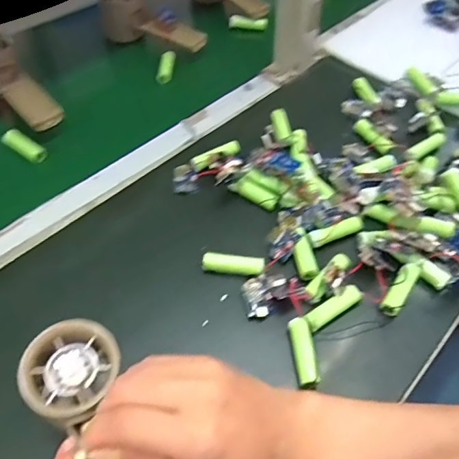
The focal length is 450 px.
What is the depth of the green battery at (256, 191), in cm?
43.2
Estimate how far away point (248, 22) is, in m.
0.636
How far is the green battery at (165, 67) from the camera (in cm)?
57.3
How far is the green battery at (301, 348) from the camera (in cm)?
33.7
